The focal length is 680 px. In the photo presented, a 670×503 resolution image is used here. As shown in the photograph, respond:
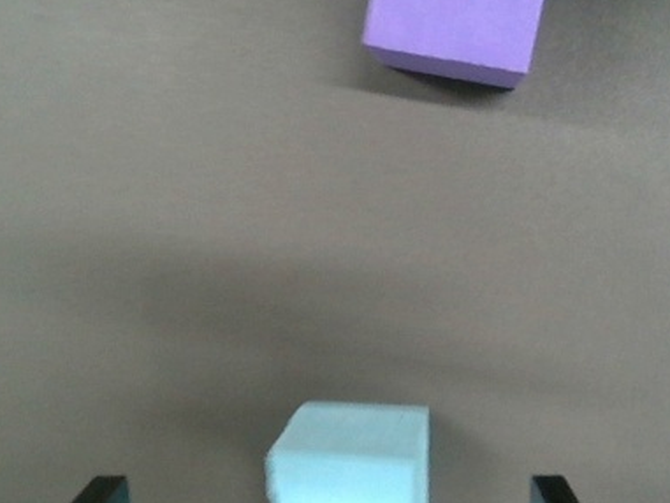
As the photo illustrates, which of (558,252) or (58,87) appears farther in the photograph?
(58,87)

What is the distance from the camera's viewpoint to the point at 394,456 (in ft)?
0.868

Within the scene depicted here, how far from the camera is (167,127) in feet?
1.086

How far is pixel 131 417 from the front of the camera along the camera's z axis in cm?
35.4

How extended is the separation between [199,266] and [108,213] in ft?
0.175

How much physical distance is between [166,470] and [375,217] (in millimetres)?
171

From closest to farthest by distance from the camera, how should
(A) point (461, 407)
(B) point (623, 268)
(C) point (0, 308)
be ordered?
(B) point (623, 268) → (A) point (461, 407) → (C) point (0, 308)

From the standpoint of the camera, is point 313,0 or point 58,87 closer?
point 313,0

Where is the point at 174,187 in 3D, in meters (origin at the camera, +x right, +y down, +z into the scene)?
(-0.077, -0.031, 0.334)

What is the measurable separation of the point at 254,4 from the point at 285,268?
0.124 meters

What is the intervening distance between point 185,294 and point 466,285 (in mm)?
138

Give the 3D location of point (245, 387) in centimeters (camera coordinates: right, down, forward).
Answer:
(-4.4, 6.8, 34.0)

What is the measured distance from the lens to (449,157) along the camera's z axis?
30.9 centimetres

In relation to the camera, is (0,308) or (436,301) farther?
(0,308)

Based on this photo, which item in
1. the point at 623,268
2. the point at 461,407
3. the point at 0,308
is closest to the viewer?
the point at 623,268

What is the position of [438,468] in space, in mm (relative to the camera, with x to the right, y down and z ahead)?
(50, 106, 327)

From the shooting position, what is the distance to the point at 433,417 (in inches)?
12.78

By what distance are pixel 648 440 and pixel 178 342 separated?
0.230 metres

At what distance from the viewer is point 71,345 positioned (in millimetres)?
355

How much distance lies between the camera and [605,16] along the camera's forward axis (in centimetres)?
28.9

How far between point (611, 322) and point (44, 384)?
11.24 inches

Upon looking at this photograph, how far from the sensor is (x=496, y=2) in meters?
0.242

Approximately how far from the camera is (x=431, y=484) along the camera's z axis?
32.9 cm
